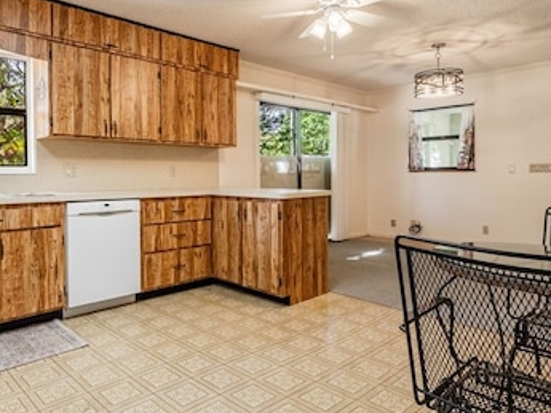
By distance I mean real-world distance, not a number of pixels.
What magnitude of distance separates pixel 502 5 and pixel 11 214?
13.8 feet

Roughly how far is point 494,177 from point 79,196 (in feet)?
17.6

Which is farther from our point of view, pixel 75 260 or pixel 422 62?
pixel 422 62

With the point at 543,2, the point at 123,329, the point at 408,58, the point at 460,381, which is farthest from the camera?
the point at 408,58

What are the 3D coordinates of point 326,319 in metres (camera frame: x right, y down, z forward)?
(0.36, 0.85, 3.35)

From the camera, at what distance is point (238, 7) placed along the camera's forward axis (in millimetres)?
3370

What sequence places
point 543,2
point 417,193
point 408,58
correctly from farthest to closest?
point 417,193 > point 408,58 > point 543,2

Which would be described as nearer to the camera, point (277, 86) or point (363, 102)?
point (277, 86)

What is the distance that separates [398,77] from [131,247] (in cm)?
464

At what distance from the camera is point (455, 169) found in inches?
250

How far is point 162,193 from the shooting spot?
3716mm

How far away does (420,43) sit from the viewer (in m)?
4.63

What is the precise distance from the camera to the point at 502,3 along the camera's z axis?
3567 millimetres

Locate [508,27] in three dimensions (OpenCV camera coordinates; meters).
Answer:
(2.21, -1.75, 4.19)

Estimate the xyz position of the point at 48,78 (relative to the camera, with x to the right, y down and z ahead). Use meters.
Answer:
(-1.85, -1.04, 3.09)

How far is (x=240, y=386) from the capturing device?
7.56 feet

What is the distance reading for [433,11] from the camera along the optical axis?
368 centimetres

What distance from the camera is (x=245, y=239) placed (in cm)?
384

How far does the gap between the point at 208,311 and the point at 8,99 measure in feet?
7.98

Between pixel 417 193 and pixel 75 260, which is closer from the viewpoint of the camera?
pixel 75 260

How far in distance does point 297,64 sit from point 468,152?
9.11ft

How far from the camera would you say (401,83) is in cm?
663

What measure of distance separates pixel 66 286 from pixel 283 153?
3.62 meters
